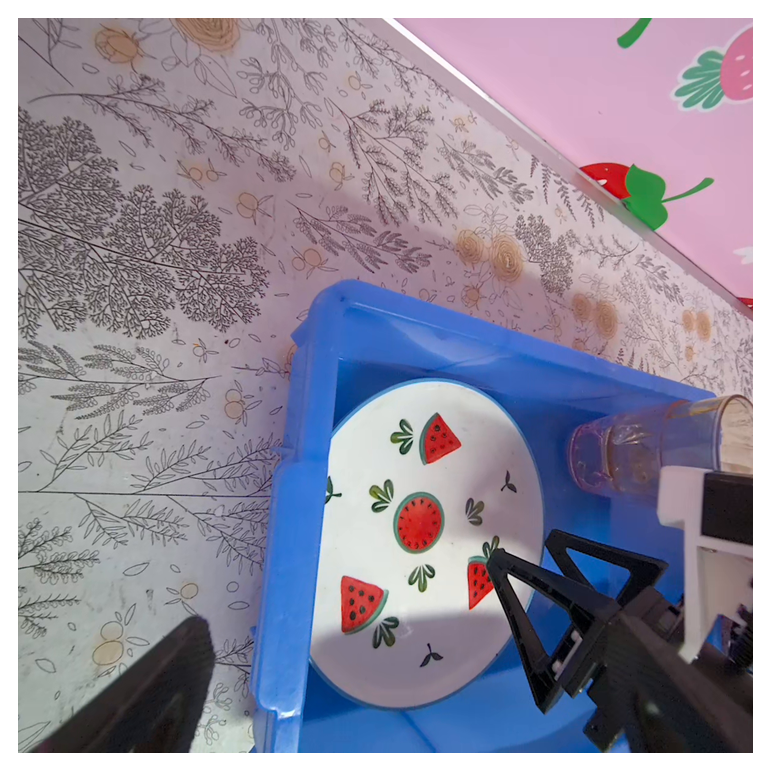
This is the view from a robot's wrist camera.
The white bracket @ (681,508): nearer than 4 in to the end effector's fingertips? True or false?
false
